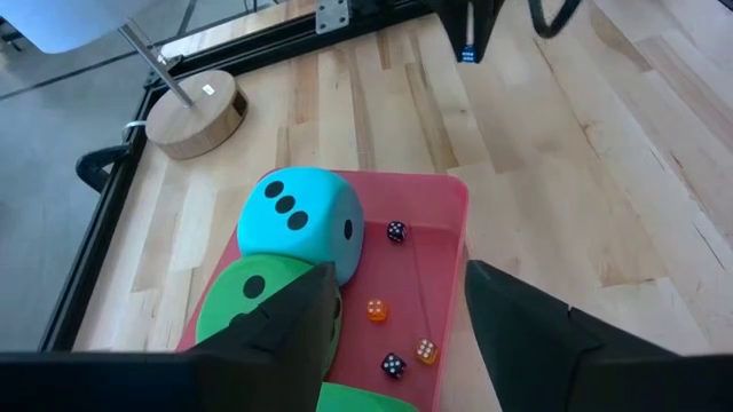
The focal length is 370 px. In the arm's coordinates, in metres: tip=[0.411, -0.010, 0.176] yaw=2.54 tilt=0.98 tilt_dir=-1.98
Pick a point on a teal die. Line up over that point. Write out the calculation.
Teal die: pixel (301, 219)
Where the gripper would land: (458, 383)
Gap right in the image ~ -0.094 m
Gap up in the image ~ 0.104 m
Image right, in the arm's axes = (cos(yaw), sin(yaw)) = (cos(2.54), sin(2.54)) = (-0.824, 0.566)
Image up, in the arm's axes = (-sin(yaw), cos(yaw)) = (-0.566, -0.824)
Move = gap right * image right + gap up * image up = -0.094 * (-0.824, 0.566) + 0.104 * (-0.566, -0.824) = (0.019, -0.139) m
Target = tip + move = (0.411, -0.010) + (0.019, -0.139) = (0.430, -0.149) m
Length of the move = sqrt(0.019**2 + (-0.139)**2) = 0.140 m
Lined up before moving (within 0.02 m)? 0.140 >= 0.02, so no
